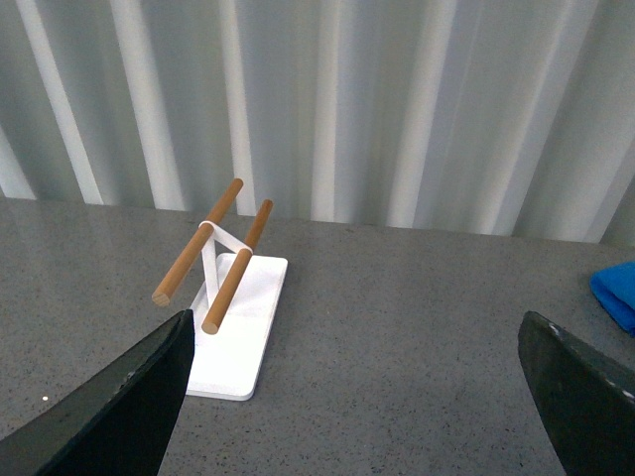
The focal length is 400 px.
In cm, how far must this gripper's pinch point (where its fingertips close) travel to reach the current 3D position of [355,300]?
43.4

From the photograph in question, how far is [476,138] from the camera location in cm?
62.9

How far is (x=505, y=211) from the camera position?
2.198 feet

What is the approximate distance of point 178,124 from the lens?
2.126ft

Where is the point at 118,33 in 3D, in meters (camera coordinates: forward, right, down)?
(0.564, -0.286, -0.303)

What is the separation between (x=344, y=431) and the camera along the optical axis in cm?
36.7

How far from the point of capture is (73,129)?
0.642 metres

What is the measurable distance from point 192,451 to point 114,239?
1.345 feet

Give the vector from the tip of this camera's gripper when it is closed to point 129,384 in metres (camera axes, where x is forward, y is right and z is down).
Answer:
(-0.030, -0.043, 0.004)

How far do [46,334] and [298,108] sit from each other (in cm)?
45.8

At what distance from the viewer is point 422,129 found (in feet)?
1.983

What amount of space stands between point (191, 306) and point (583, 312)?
524 mm

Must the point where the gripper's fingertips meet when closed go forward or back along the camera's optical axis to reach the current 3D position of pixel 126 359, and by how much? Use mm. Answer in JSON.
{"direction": "back", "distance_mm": 24}

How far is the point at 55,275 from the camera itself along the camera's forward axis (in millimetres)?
546

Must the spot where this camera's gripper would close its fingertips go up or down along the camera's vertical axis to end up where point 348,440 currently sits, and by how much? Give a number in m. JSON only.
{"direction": "down", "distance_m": 0.158}

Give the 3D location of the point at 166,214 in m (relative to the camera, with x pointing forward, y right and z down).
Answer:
(0.718, -0.274, -0.053)

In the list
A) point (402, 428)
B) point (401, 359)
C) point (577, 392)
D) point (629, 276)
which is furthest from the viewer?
point (629, 276)

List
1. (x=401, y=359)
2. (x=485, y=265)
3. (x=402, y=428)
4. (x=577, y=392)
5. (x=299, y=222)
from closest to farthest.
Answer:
(x=577, y=392), (x=402, y=428), (x=401, y=359), (x=485, y=265), (x=299, y=222)

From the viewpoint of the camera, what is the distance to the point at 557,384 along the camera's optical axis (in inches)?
3.32

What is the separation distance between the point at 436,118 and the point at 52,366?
587mm

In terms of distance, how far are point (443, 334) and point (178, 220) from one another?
0.482 meters

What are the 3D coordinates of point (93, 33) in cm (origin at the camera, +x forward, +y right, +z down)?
(58.7, -33.4, -31.6)

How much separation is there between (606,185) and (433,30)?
38.0cm

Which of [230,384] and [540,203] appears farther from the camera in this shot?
[540,203]

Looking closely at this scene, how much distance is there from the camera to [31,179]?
723 millimetres

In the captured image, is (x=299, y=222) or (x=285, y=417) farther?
(x=299, y=222)
